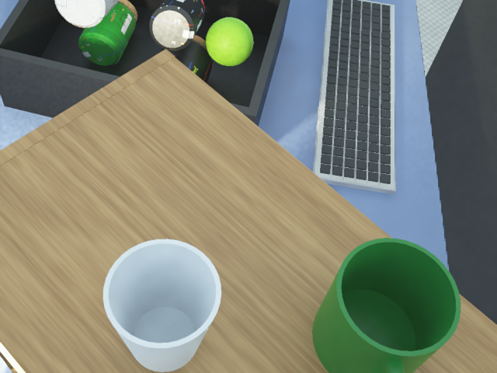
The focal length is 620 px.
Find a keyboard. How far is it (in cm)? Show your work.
Location: (357, 97)
Edges: (319, 97), (394, 97)
Size in the image = 394 - 319 = 75 px
True size ~ 13.2 cm
Depth = focal length * true size / size in the image = 620 * 13.2 / 75 = 109.1 cm
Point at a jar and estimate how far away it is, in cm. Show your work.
Location: (176, 22)
Edges: (149, 25), (199, 25)
Size in the image = 199 - 149 = 50 px
True size ~ 7.5 cm
Depth = focal length * true size / size in the image = 620 * 7.5 / 50 = 93.0 cm
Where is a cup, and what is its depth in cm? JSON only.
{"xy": [162, 301], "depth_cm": 43.5}
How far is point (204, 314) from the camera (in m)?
0.400
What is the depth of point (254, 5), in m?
1.081
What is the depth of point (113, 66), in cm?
105.6
